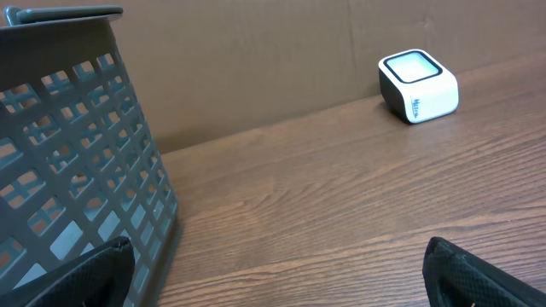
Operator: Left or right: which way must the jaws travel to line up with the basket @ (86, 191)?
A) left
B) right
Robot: A
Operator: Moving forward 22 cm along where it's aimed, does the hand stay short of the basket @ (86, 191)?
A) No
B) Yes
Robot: A
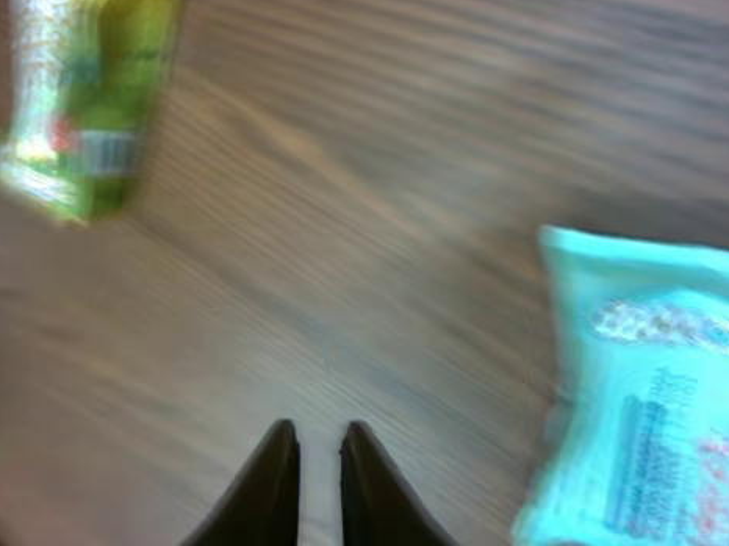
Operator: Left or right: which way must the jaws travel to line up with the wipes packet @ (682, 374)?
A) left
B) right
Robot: B
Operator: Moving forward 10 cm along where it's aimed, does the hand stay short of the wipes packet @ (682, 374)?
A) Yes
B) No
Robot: B
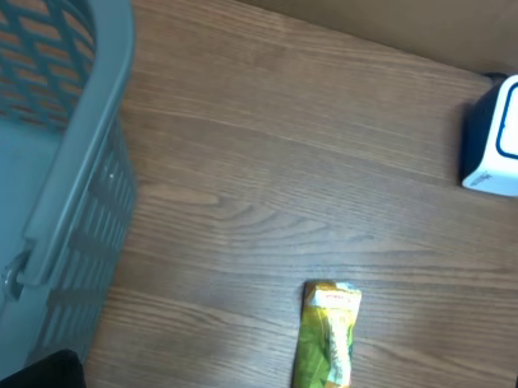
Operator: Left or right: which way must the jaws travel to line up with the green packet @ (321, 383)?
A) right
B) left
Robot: A
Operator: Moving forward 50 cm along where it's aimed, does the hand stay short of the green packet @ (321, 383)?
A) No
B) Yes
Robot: A
